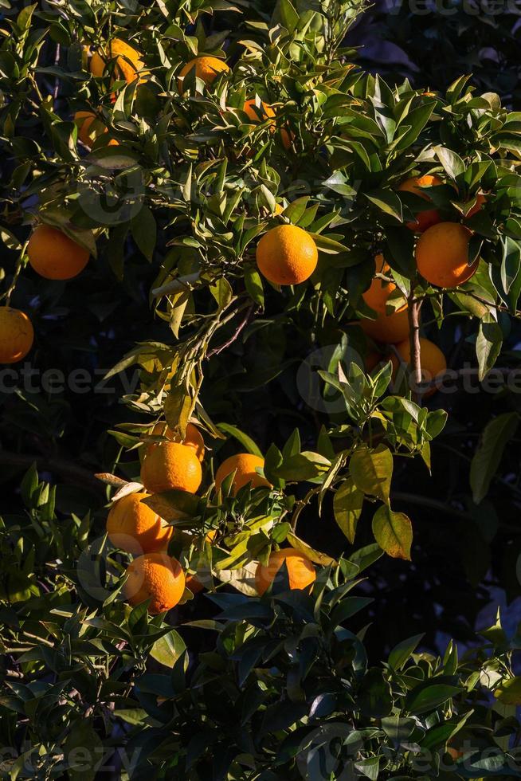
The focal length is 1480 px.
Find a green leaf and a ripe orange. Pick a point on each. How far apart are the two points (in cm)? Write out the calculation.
Green leaf: at (348, 508), depth ~ 172.4 cm
Ripe orange: at (137, 526), depth ~ 174.7 cm
Difference across the image ~ 24.9 cm
Depth difference = 174.7 - 172.4 = 2.3 cm
Distance = sqrt(difference across the image**2 + depth difference**2) = sqrt(24.9**2 + 2.3**2) = 25.0 cm
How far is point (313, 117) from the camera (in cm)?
177.1
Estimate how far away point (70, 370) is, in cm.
232.9
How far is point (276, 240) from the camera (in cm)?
167.2
